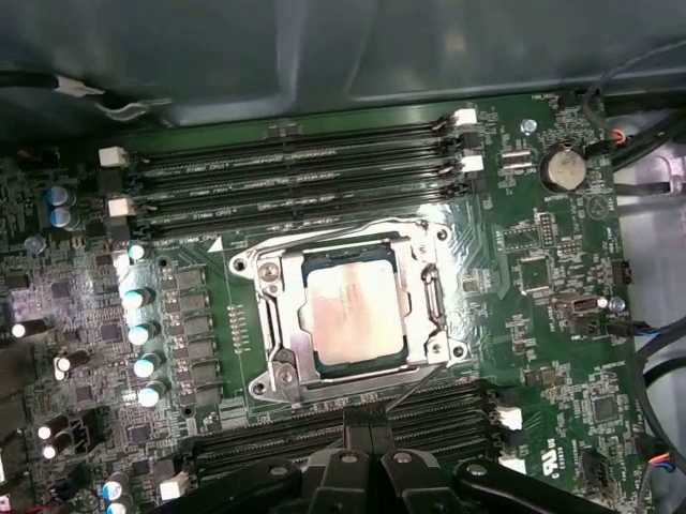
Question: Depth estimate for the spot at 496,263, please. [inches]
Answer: 8

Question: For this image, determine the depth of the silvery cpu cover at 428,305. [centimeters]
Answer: 19

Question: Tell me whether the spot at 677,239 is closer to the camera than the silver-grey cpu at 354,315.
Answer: No.

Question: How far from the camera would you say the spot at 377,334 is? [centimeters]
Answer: 19

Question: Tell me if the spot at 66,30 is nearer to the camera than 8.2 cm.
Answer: No.

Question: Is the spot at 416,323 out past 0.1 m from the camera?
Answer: Yes.

